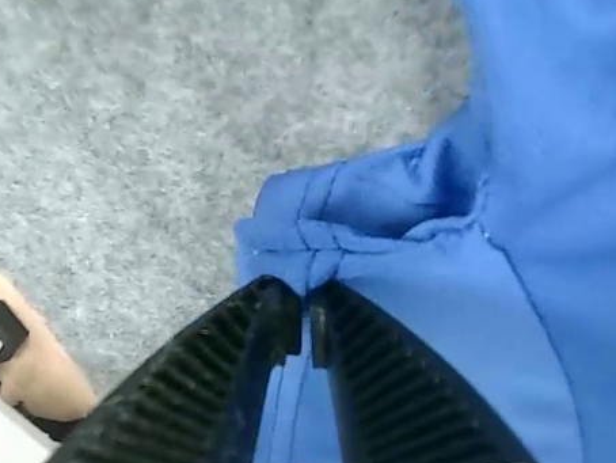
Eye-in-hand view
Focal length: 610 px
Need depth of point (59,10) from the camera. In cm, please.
13.1 centimetres
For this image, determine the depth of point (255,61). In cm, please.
13.1 centimetres
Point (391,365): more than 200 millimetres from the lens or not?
nope
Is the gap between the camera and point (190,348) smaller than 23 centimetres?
yep
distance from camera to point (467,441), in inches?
3.4 inches
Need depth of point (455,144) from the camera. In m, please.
0.129 metres
